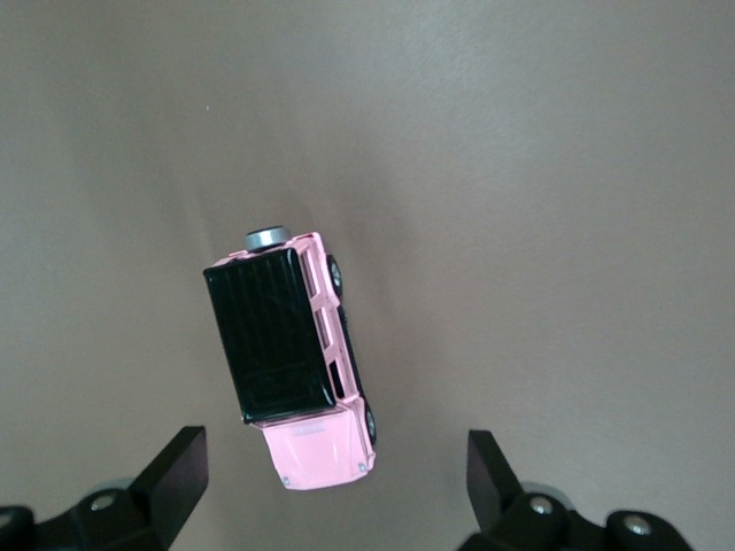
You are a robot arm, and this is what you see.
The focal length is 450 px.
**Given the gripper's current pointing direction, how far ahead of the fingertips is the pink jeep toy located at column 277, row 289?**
That'd be 1.5 centimeters.

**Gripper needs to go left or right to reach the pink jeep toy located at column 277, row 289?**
Left, that's it.

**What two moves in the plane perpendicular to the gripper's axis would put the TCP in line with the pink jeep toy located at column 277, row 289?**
Move 2.5 centimeters to the left and 5.4 centimeters up.

